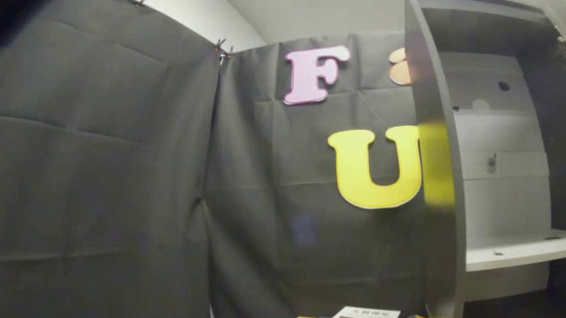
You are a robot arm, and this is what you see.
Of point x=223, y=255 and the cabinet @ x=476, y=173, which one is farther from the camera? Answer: Point x=223, y=255 is further away.
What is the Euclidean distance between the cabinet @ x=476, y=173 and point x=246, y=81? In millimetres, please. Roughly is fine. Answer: Roughly 1117 mm.
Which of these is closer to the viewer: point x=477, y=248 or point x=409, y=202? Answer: Should be point x=477, y=248.
